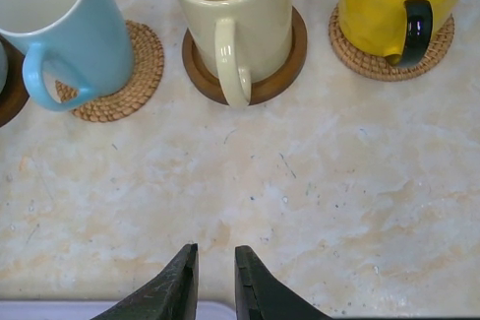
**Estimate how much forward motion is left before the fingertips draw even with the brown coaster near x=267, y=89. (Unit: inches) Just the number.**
7.7

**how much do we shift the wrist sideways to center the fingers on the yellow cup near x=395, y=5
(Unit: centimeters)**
right: 11.4

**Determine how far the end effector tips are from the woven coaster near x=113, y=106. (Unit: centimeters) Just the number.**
24.2

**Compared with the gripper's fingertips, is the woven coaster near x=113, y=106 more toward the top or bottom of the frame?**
Top.

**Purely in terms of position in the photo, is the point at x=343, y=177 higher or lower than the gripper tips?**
Higher.

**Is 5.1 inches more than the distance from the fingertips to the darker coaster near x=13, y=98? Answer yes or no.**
No.

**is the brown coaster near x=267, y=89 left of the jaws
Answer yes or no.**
No.

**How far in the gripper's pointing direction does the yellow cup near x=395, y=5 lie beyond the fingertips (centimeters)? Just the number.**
17.5

